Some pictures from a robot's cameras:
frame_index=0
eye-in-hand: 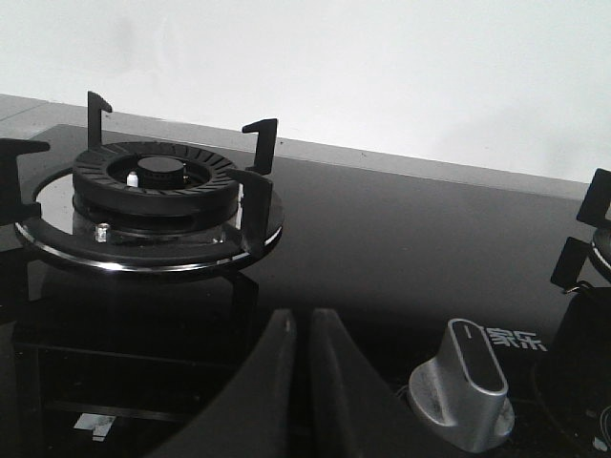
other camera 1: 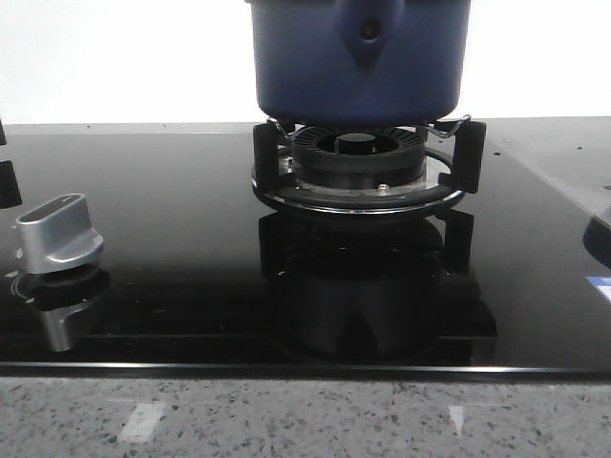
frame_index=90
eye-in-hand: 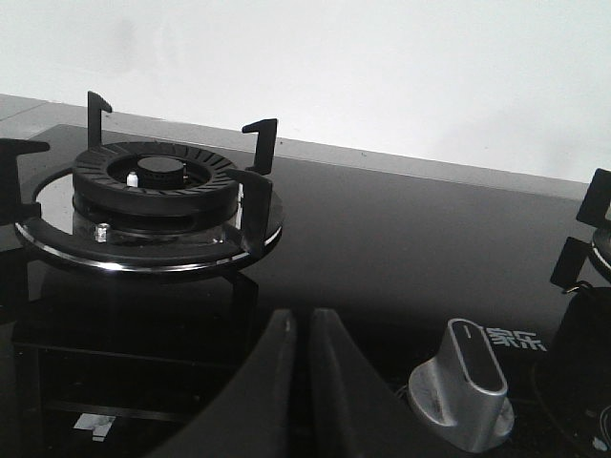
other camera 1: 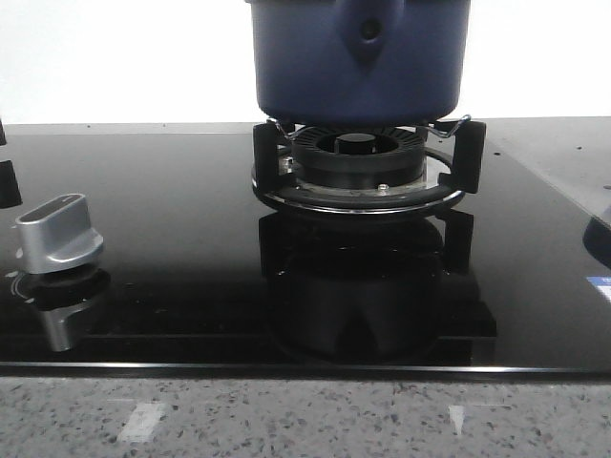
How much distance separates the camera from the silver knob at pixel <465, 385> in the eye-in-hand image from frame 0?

It's 16.9 cm away.

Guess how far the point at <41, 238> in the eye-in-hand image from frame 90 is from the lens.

I'd say 26.7 cm.

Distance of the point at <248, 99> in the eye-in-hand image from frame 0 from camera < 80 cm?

Yep.

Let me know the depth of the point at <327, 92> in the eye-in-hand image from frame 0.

Roughly 57.0 cm from the viewpoint.

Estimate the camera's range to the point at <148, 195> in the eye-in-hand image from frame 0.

Roughly 28.2 cm from the viewpoint.

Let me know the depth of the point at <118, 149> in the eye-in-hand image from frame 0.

I'd say 35.0 cm.

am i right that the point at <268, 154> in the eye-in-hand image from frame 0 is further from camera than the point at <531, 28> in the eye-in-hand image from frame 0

Nope.

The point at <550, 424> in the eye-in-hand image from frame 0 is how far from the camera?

20.3 cm or so.

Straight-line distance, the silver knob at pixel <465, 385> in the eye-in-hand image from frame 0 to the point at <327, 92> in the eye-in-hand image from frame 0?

Around 45.2 cm, point to point.

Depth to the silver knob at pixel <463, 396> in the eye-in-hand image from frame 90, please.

It's 17.0 cm away.

